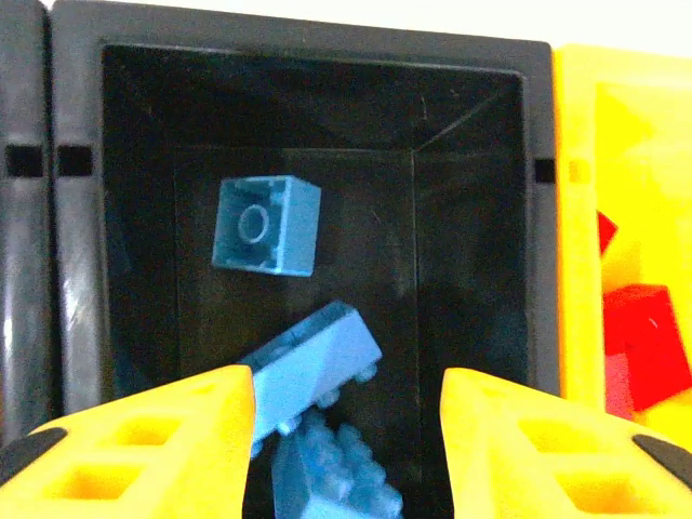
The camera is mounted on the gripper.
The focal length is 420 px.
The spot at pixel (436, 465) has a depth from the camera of 17.0 cm.
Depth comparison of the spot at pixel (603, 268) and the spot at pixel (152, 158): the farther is the spot at pixel (603, 268).
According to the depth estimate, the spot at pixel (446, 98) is 12.4 cm from the camera.
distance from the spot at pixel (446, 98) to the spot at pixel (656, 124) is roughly 8.5 cm
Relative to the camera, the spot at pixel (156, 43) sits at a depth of 9.2 cm.
